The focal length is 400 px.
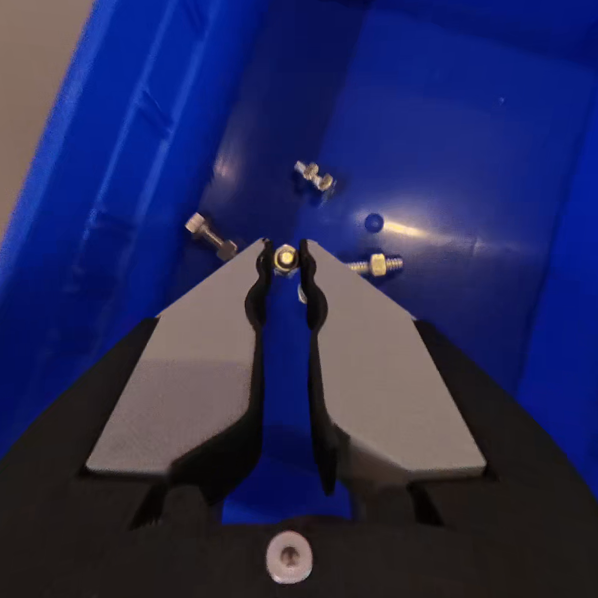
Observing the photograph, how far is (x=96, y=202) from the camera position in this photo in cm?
13.5

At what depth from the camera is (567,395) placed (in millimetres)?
173

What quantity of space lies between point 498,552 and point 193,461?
0.045 meters

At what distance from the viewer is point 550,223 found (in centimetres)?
20.9

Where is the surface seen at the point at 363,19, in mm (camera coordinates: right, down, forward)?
(35, -156, 217)

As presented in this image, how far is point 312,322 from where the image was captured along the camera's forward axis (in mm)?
111

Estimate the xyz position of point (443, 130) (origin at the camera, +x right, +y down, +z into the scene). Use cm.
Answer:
(7.6, -9.1, 21.2)

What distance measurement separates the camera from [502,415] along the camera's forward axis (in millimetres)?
75

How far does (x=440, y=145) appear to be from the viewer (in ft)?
0.695

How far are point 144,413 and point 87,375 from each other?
0.017 metres

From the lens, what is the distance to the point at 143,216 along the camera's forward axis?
16.3 cm

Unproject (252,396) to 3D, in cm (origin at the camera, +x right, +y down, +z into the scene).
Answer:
(-0.9, 1.8, 7.6)

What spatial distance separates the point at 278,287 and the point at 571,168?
0.539ft

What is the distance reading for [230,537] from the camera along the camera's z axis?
5.3cm

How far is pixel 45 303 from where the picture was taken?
0.126m
